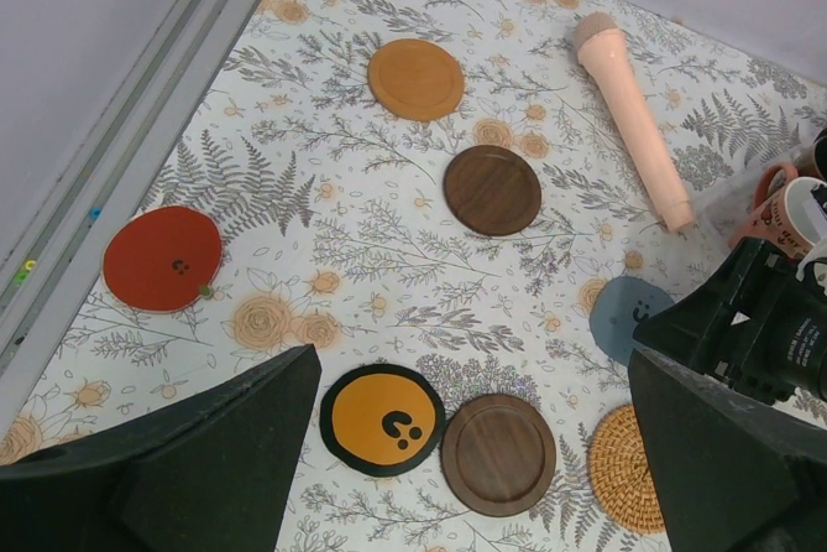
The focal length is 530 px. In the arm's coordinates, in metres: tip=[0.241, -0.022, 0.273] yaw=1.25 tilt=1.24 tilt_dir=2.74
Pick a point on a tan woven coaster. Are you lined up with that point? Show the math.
Tan woven coaster: at (617, 463)
Where the gripper would land if lowered straight down: (394, 439)
Offset right in the picture ~ 0.175 m
Offset up in the picture ~ -0.014 m
Picture right, in the arm's axes = (cos(yaw), sin(yaw)) = (cos(1.25), sin(1.25)) = (0.315, 0.949)
Picture up, in the arm's axes = (-sin(yaw), cos(yaw)) = (-0.949, 0.315)
Move = offset right * picture right + offset up * picture up = 0.175 * (0.315, 0.949) + (-0.014) * (-0.949, 0.315) = (0.068, 0.162) m
Goal = tip + move = (0.241, -0.022) + (0.068, 0.162) = (0.309, 0.140) m
Length of the move = sqrt(0.068**2 + 0.162**2) = 0.176 m
Lined up (within 0.02 m)? 0.176 >= 0.02, so no
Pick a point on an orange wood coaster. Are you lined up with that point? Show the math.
Orange wood coaster: at (417, 83)
Where the gripper would land if lowered straight down: (394, 439)
Offset right in the picture ~ 0.003 m
Offset up in the picture ~ 0.322 m
Picture right, in the arm's axes = (cos(yaw), sin(yaw)) = (cos(1.25), sin(1.25)) = (0.315, 0.949)
Picture up, in the arm's axes = (-sin(yaw), cos(yaw)) = (-0.949, 0.315)
Move = offset right * picture right + offset up * picture up = 0.003 * (0.315, 0.949) + 0.322 * (-0.949, 0.315) = (-0.305, 0.104) m
Goal = tip + move = (0.241, -0.022) + (-0.305, 0.104) = (-0.064, 0.082) m
Length of the move = sqrt((-0.305)**2 + 0.104**2) = 0.322 m
Lined up (within 0.02 m)? 0.322 >= 0.02, so no
